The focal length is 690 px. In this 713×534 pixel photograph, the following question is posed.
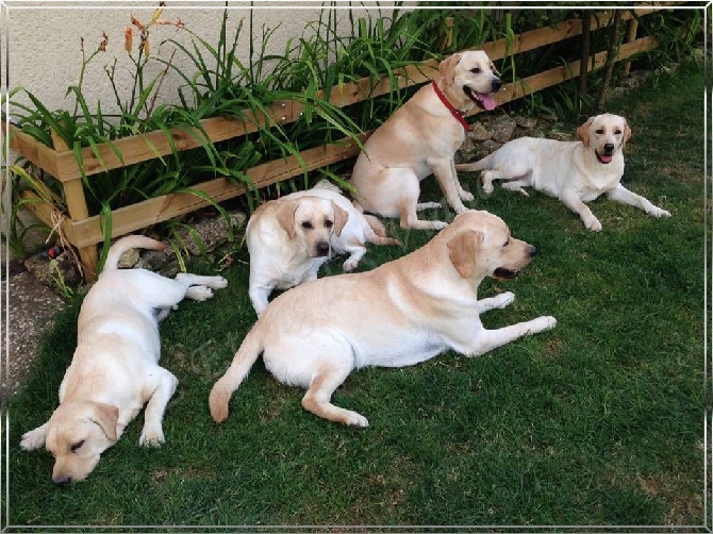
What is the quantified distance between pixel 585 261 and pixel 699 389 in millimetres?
1403

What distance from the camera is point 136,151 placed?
14.8 feet

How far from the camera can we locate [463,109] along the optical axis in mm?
5504

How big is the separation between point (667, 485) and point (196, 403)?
236 centimetres

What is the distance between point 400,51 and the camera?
5.90 m

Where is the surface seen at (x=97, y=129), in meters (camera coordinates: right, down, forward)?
(-1.82, -0.97, 4.83)

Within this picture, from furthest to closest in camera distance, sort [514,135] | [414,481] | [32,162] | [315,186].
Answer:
[514,135] > [315,186] > [32,162] > [414,481]

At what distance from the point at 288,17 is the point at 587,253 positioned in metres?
3.21

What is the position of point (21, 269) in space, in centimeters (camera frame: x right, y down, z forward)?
(-237, 2, 487)

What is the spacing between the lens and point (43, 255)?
4.80 metres

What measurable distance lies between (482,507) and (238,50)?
167 inches

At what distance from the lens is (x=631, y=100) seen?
24.9 feet

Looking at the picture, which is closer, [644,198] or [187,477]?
[187,477]

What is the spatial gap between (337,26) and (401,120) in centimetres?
134

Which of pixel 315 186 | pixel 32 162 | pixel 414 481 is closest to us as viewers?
pixel 414 481

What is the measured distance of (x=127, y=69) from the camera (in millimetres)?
5176

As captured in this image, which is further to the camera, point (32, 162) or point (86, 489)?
point (32, 162)

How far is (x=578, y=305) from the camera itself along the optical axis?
4.32m

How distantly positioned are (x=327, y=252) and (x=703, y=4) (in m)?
6.22

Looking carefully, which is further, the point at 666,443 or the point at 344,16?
the point at 344,16

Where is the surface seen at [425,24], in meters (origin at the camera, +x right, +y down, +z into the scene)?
(0.59, -2.07, 5.89)

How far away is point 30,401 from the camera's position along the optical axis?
149 inches

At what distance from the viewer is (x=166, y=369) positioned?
396cm
